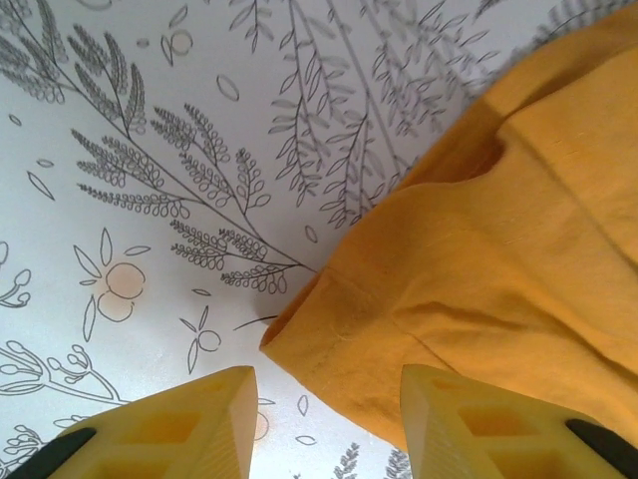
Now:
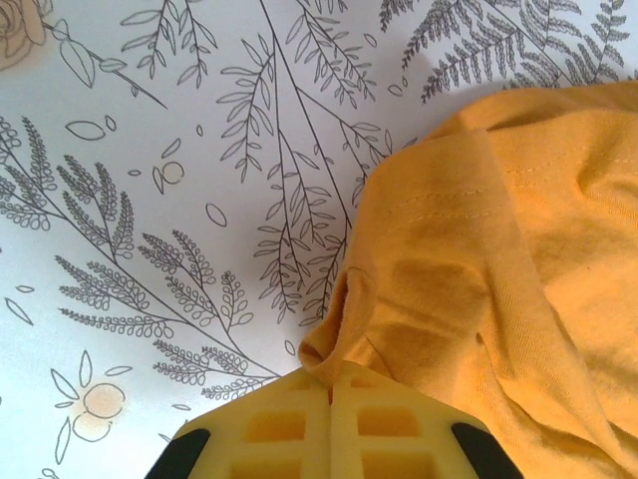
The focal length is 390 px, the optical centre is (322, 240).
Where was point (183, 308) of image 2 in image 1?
[199, 187]
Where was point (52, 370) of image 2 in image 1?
[74, 247]
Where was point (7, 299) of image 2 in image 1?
[29, 173]
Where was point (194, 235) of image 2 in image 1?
[206, 109]
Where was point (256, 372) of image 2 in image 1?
[276, 259]
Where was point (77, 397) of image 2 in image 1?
[99, 275]
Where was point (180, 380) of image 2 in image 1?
[199, 264]
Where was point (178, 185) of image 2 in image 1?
[187, 56]
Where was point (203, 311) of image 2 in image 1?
[219, 191]
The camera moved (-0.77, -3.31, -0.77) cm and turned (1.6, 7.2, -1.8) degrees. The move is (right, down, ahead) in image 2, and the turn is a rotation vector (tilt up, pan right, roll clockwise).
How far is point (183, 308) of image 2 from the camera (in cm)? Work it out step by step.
Match in image 1: (199, 187)
Lens distortion: small
With the camera's turn undone = (199, 187) rotated by (-1.6, -7.2, 1.8) degrees = (145, 191)
Disparity in y = 191 - 308 = -117 px
Pixels from centre = 191 - 240 = -49 px
Depth = (focal length * move down - pixels from centre * move ahead) / disparity = (390 * (-3.31) - (-49) * (-0.77)) / (-117) = (-1290.9 - 37.73) / (-117) = -1328.63 / (-117) = 11.4 cm
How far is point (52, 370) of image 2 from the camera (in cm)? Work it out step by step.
Match in image 1: (74, 247)
Lens distortion: small
With the camera's turn undone = (74, 247) rotated by (-1.6, -7.2, 1.8) degrees = (-2, 250)
Disparity in y = 250 - 370 = -120 px
Pixels from centre = 250 - 240 = 10 px
Depth = (focal length * move down - pixels from centre * move ahead) / disparity = (390 * (-3.31) - 10 * (-0.77)) / (-120) = (-1290.9 - (-7.7)) / (-120) = -1283.2 / (-120) = 10.7 cm
